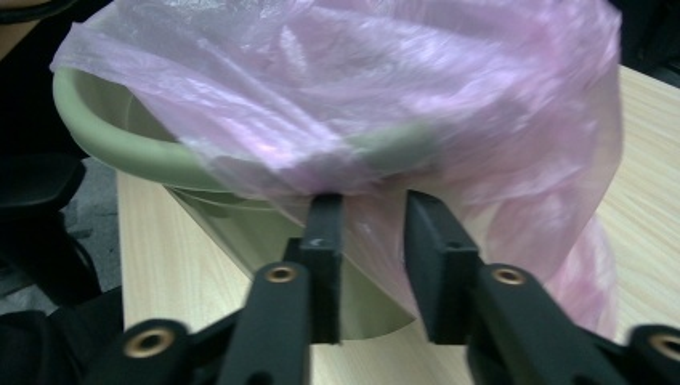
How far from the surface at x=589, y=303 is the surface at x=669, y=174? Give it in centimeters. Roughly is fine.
17 centimeters.
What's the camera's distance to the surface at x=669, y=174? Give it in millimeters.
306 millimeters.
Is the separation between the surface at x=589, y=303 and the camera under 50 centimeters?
Yes.
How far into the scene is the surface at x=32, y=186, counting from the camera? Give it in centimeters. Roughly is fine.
40 centimeters.
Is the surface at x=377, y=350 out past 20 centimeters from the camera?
Yes.
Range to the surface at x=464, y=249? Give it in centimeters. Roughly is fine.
7 centimeters.
